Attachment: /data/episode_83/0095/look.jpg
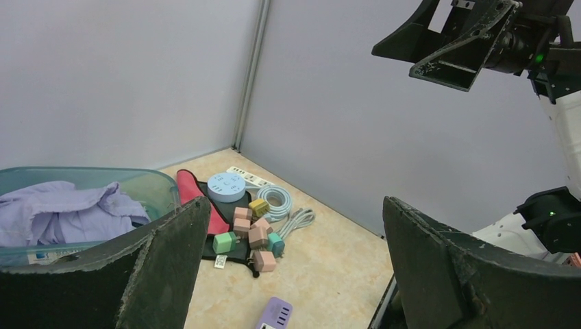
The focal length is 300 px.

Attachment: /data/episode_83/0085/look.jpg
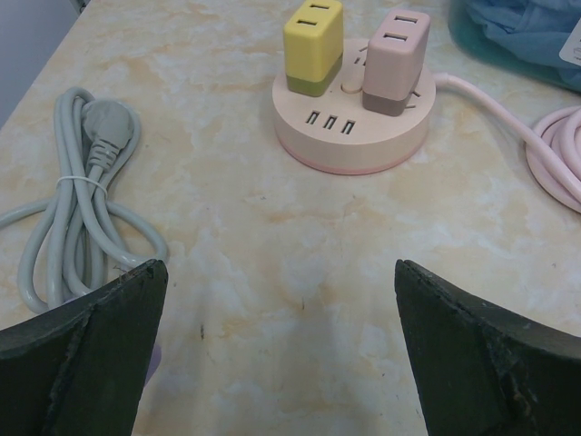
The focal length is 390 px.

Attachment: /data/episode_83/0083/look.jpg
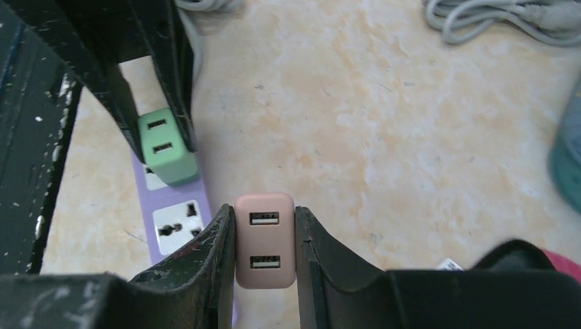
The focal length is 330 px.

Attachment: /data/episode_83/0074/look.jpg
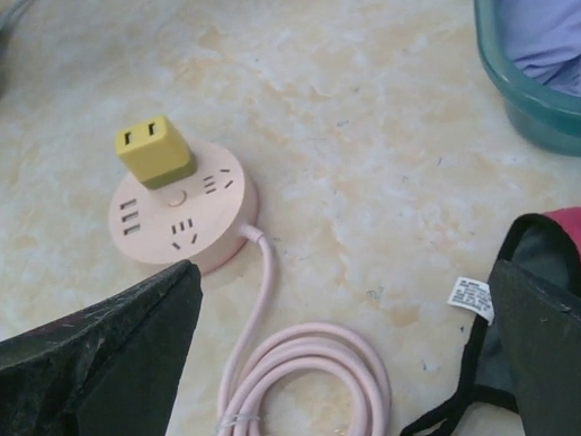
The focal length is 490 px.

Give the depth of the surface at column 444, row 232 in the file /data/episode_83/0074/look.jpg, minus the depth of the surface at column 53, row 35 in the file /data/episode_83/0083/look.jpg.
17.5 cm.

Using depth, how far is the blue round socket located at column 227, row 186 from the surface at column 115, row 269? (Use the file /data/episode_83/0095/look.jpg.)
78.9 cm.

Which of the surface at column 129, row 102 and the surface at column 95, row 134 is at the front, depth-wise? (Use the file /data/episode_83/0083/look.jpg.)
The surface at column 129, row 102.

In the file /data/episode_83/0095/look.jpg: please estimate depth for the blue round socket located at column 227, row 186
84.5 cm.

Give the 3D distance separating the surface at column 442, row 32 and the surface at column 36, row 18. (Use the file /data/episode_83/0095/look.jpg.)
69.3 cm.

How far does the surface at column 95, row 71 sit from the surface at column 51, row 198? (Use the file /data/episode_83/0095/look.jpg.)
29.0 cm.

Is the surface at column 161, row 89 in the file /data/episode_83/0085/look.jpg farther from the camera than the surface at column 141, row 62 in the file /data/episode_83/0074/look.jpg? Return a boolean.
False

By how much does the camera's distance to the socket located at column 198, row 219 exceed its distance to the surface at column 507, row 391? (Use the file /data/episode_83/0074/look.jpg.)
9.5 cm.

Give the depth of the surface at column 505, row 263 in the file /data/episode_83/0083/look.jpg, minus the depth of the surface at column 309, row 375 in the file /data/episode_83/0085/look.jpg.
7.8 cm.

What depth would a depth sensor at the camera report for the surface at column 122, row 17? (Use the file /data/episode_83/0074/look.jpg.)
56.6 cm.

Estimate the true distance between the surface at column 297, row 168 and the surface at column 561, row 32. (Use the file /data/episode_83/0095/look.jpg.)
80.2 cm.

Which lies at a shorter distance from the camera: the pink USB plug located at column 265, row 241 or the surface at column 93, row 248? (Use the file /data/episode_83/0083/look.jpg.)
The pink USB plug located at column 265, row 241.

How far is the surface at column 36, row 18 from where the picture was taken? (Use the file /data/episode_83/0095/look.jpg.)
53.5 cm.

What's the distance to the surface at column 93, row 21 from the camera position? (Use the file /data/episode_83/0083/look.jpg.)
18.7 cm.

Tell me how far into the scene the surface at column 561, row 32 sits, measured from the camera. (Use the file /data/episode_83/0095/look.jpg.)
37.4 cm.

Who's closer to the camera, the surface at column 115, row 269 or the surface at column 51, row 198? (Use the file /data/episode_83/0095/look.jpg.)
The surface at column 115, row 269.

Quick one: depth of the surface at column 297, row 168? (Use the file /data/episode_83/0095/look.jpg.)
108.0 cm.

